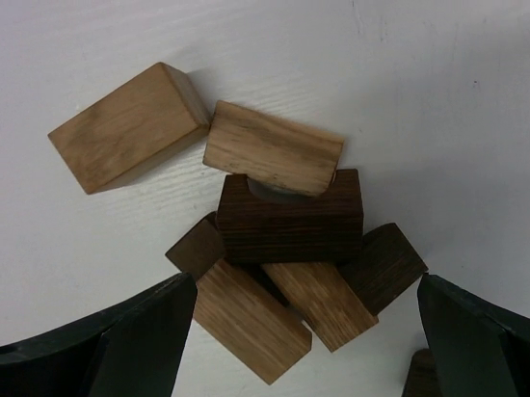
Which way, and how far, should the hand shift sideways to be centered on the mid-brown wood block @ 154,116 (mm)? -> My estimate is 61 millimetres left.
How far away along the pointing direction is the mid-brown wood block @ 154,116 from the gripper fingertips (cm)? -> About 5.3 centimetres.
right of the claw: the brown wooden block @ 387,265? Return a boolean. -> true
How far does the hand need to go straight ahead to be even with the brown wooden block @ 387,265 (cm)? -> 2.2 centimetres from the fingertips.
